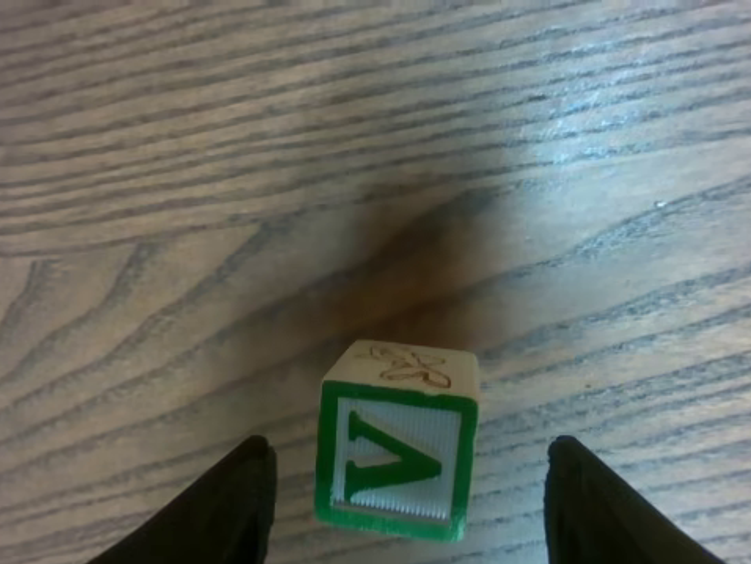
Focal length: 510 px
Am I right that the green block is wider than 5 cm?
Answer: Nope.
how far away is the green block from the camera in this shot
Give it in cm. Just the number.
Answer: 9.3
